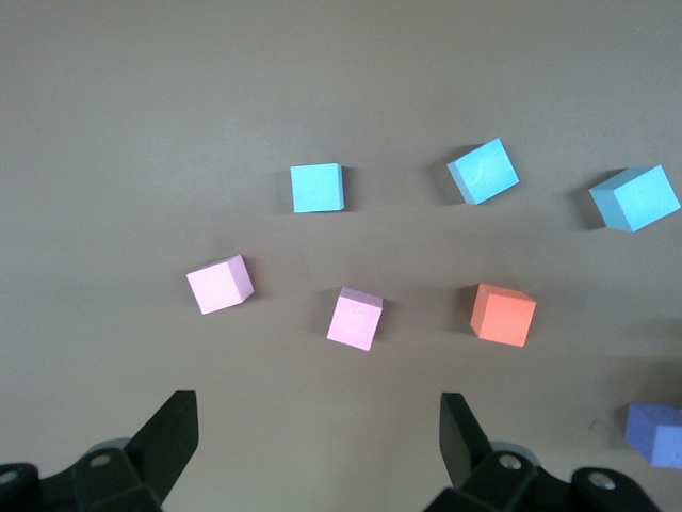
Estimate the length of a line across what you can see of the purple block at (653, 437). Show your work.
Actual span ≈ 8.3 cm
Endpoints: (653, 404), (653, 465)
Apparent span = 465 - 404 = 61 px
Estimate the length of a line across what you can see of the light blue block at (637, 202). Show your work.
Actual span ≈ 7.5 cm
Endpoints: (622, 172), (648, 224)
Apparent span = √((648 - 622)² + (224 - 172)²) = 58 px
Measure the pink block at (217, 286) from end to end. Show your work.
Actual span ≈ 8.0 cm
Endpoints: (194, 295), (249, 275)
Apparent span = √((249 - 194)² + (295 - 275)²) = 59 px
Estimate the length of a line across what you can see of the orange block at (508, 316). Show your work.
Actual span ≈ 7.4 cm
Endpoints: (473, 309), (530, 321)
Apparent span = √((530 - 473)² + (321 - 309)²) = 58 px
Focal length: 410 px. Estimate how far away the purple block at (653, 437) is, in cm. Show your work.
Depth = focal length × actual span / apparent span = 410 × 8.3 / 61 = 55.8 cm
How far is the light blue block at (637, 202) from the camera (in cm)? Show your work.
Depth = focal length × actual span / apparent span = 410 × 7.5 / 58 = 53.0 cm
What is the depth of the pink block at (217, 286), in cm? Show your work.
Depth = focal length × actual span / apparent span = 410 × 8.0 / 59 = 55.6 cm
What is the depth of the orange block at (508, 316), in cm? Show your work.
Depth = focal length × actual span / apparent span = 410 × 7.4 / 58 = 52.3 cm
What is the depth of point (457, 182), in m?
0.557
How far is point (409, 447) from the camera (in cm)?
64.7
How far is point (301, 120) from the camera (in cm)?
57.4
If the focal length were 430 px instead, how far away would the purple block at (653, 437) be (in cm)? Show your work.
Depth = focal length × actual span / apparent span = 430 × 8.3 / 61 = 58.5 cm
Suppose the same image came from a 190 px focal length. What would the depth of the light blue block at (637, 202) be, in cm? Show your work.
Depth = focal length × actual span / apparent span = 190 × 7.5 / 58 = 24.6 cm
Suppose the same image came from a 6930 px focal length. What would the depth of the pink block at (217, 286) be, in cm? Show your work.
Depth = focal length × actual span / apparent span = 6930 × 8.0 / 59 = 939.7 cm
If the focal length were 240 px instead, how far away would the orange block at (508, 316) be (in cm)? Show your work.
Depth = focal length × actual span / apparent span = 240 × 7.4 / 58 = 30.6 cm
